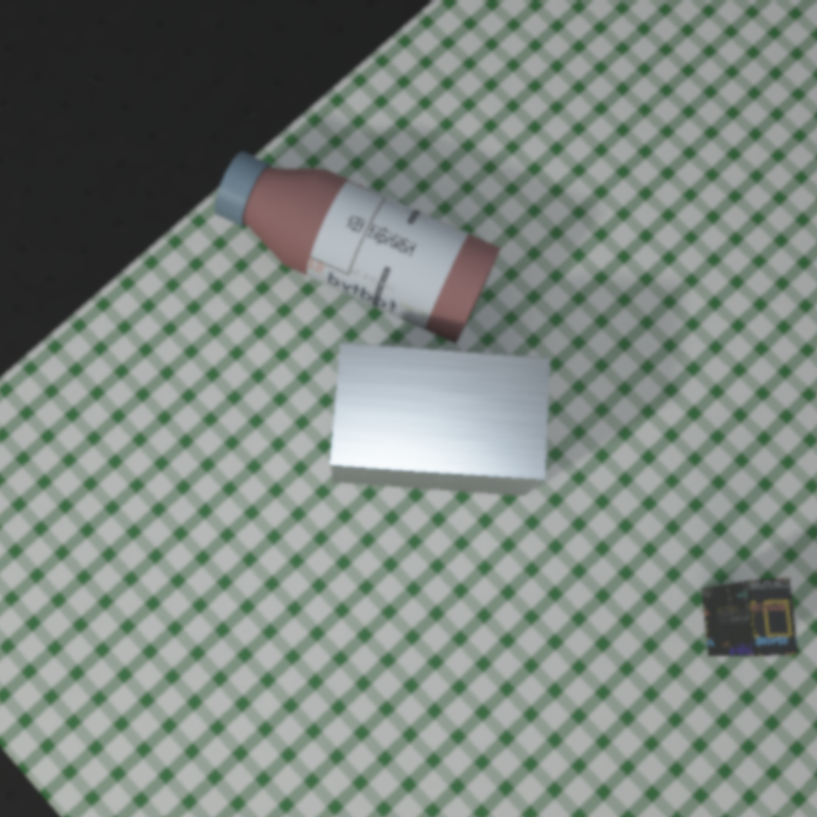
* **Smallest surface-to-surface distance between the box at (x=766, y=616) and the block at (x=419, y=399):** 0.085 m
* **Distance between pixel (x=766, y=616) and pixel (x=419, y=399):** 0.156 m
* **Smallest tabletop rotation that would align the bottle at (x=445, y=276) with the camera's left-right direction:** 25°
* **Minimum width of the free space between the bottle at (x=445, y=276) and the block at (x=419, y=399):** 0.012 m
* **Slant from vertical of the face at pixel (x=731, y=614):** 0°
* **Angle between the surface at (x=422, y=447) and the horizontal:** 0°
